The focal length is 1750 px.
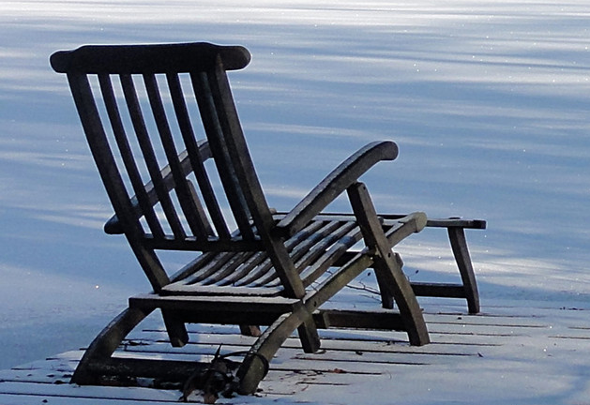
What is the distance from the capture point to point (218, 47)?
4.52m

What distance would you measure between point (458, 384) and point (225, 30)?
14206 millimetres

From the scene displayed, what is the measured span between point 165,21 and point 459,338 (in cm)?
1502

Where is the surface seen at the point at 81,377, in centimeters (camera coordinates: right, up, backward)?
(-59, -48, -486)

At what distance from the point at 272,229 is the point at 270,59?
38.4ft

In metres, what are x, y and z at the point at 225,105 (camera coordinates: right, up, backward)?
(-0.18, 0.25, -4.53)

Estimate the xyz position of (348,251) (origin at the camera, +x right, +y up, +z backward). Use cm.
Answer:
(17, -16, -557)

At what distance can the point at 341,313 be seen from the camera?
5276 mm

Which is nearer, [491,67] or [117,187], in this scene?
[117,187]

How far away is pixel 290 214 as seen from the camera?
4707 millimetres

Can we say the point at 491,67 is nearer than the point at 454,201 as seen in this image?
No

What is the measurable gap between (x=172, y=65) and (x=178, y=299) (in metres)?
0.68

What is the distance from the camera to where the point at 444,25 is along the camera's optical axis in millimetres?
20820

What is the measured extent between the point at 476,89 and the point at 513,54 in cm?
292

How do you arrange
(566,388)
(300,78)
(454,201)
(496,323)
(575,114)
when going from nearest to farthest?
(566,388)
(496,323)
(454,201)
(575,114)
(300,78)

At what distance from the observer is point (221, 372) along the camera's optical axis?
4.69 meters

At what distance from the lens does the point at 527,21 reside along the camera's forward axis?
69.3 feet

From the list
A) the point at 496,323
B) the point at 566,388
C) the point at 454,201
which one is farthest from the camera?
the point at 454,201

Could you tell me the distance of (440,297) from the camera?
5944 millimetres

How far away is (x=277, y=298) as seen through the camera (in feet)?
15.8

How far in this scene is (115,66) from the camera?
15.4 feet

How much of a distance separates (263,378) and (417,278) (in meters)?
2.13
